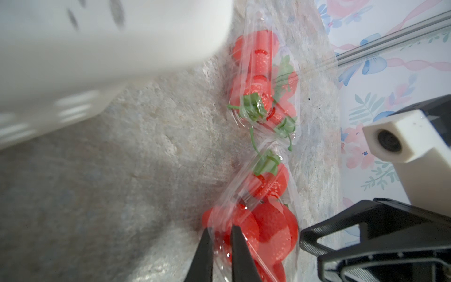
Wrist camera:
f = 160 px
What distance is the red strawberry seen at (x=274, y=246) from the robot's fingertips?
Distance is 0.04 m.
